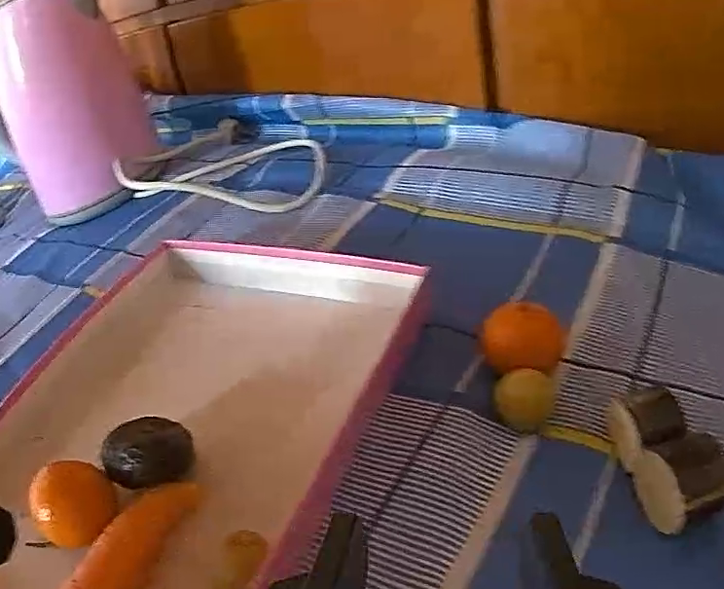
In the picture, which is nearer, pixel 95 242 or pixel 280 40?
pixel 95 242

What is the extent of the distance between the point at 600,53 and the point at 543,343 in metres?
0.296

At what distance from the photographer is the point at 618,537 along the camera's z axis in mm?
197

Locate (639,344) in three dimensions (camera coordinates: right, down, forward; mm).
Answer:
(140, 23, 280)

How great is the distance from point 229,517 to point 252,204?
0.875 feet

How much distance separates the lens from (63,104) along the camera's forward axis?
48.6 cm

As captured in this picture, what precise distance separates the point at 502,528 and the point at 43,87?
52.0cm

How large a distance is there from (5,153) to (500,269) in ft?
1.771

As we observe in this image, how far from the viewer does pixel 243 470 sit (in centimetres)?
25.4

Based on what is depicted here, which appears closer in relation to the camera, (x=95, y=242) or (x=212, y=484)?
(x=212, y=484)

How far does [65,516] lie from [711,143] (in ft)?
1.639

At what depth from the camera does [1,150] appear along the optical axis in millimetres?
557

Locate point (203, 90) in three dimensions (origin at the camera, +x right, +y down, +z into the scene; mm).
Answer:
(-185, -237, 648)

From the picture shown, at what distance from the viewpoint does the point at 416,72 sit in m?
0.520

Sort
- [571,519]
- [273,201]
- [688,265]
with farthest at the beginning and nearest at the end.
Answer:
[273,201]
[688,265]
[571,519]

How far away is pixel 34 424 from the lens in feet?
0.959

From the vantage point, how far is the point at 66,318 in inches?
15.39

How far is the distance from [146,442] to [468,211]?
262 millimetres

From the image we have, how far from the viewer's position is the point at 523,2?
438 millimetres

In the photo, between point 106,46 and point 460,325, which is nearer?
point 460,325

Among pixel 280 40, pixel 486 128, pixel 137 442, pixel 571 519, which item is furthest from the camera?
pixel 280 40

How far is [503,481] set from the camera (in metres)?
0.230

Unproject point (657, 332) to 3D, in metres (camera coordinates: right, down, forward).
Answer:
(0.151, 0.017, 0.282)
